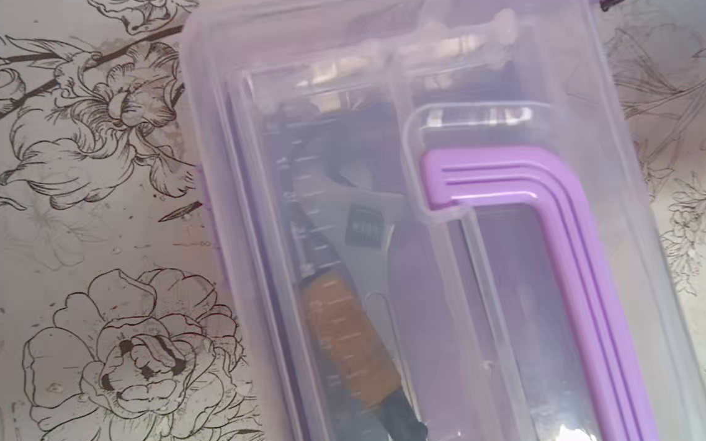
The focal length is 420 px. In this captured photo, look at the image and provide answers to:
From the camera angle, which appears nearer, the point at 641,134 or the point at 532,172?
the point at 532,172

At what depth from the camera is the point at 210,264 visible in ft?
0.829

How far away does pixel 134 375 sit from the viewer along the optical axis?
0.240 metres

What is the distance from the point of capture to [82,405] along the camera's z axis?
23.6 centimetres

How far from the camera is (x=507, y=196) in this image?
0.125m

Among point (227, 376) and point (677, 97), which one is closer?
point (227, 376)

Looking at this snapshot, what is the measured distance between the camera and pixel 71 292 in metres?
0.249

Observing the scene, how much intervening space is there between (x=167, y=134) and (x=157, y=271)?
0.075 meters

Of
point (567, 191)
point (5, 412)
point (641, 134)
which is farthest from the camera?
point (641, 134)

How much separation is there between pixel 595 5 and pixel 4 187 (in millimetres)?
385

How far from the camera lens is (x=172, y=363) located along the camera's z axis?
0.241m

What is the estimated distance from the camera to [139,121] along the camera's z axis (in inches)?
10.59

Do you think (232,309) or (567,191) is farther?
(232,309)

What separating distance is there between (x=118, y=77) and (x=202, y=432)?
19.4 cm

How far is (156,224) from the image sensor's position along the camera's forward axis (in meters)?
0.257

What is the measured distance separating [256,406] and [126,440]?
6.6 cm

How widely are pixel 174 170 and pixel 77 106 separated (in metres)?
0.060

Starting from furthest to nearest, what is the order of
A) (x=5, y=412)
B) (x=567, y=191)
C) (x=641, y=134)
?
1. (x=641, y=134)
2. (x=5, y=412)
3. (x=567, y=191)

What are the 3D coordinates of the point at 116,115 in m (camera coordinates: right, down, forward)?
(-0.130, -0.053, 0.269)

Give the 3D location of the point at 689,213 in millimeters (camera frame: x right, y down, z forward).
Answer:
(239, -6, 262)

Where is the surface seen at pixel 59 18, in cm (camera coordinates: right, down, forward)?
(-16.1, -10.4, 28.0)

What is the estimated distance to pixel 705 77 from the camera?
28.5 centimetres

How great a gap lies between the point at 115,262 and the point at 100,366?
5.3cm
